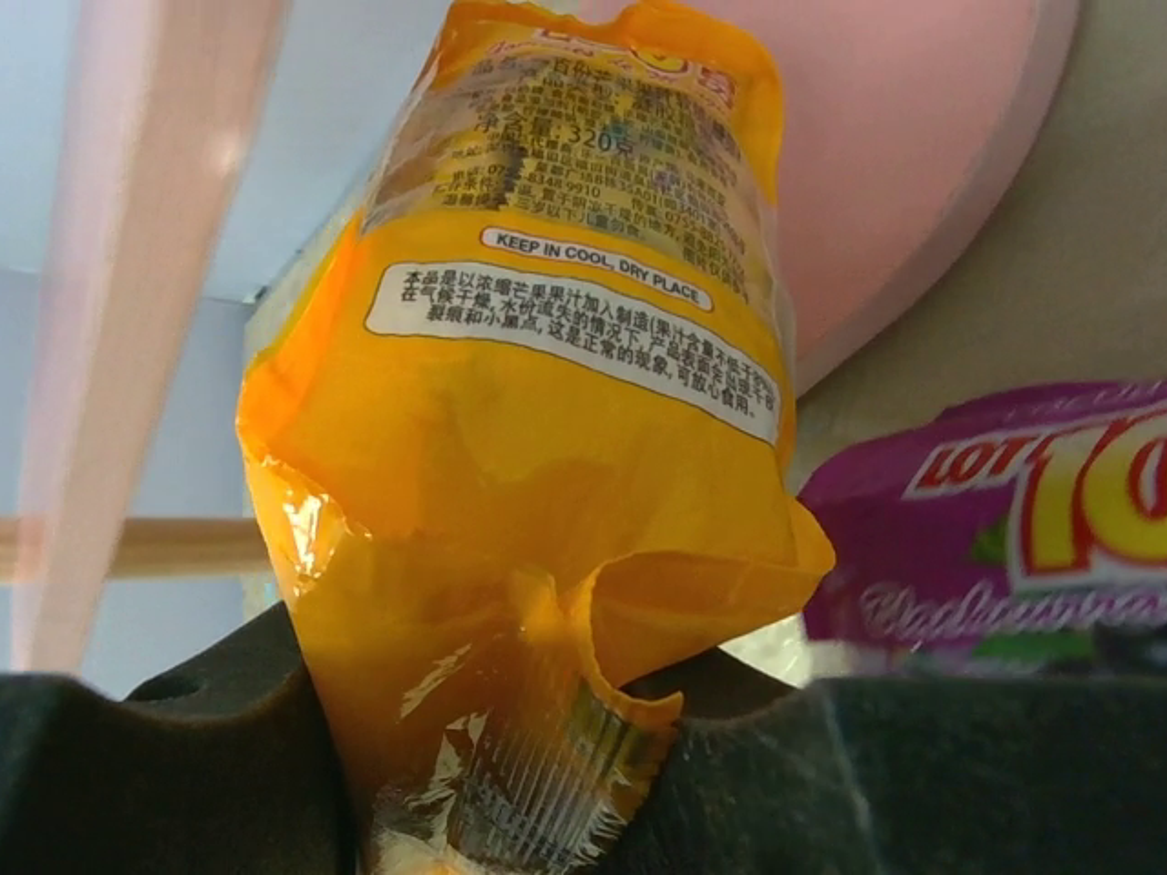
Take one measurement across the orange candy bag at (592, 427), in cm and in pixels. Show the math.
True span ≈ 6.1 cm
Endpoints: (245, 467), (794, 405)
Span in the image = √((794 − 245)² + (467 − 405)²) = 552 px
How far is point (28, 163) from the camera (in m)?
0.548
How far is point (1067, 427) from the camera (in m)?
0.124
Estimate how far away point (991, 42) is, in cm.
16.8
